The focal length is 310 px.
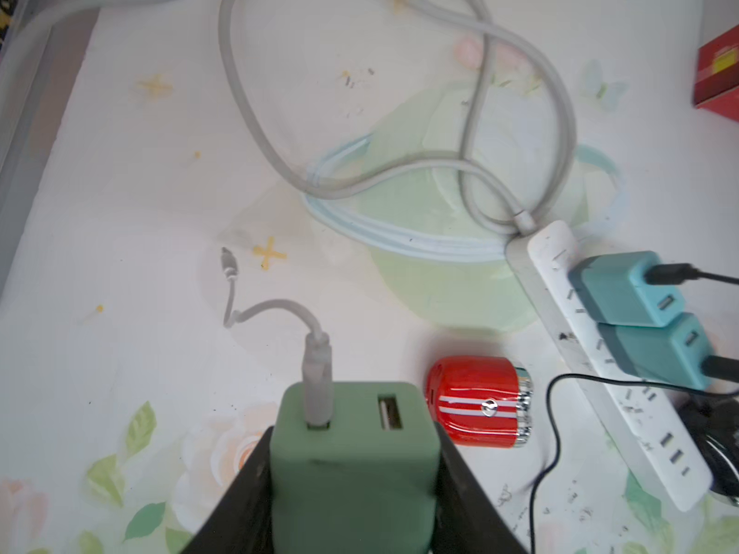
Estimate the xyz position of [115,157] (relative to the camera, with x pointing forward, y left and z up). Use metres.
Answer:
(0.202, 0.175, 0.077)

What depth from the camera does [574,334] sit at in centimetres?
23.7

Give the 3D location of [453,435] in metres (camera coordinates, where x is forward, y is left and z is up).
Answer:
(0.213, -0.055, -0.098)

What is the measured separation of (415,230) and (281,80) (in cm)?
14.6

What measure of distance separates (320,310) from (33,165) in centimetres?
21.2

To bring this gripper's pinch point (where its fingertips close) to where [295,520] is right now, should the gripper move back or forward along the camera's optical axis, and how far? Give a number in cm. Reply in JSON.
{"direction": "back", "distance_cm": 2.3}

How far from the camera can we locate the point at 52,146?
0.196 meters

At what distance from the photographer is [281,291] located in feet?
0.721

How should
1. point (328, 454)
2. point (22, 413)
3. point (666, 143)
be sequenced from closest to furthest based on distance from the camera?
point (328, 454)
point (22, 413)
point (666, 143)

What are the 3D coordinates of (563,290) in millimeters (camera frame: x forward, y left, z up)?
(235, -141, -9)

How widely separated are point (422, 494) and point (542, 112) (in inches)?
11.77

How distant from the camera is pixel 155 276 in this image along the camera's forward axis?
0.204 metres

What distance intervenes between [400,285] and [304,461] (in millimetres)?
176

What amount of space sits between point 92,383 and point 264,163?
17.8cm

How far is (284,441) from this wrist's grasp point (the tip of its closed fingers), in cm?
3.2

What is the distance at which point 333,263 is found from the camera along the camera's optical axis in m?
0.228

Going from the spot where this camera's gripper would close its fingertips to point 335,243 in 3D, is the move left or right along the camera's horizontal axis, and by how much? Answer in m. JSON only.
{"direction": "left", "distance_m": 0.022}

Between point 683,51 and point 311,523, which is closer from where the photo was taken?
point 311,523

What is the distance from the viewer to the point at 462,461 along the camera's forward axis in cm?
8.0

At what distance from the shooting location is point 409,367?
0.236 m

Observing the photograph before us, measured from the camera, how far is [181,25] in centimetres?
21.5

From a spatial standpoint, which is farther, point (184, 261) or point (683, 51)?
point (683, 51)

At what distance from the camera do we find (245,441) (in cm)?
21.1

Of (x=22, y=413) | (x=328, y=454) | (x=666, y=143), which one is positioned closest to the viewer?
(x=328, y=454)

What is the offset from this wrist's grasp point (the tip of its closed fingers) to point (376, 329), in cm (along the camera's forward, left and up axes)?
(13.6, -0.9, 1.1)

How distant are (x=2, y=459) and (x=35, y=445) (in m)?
0.019

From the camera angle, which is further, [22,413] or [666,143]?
[666,143]
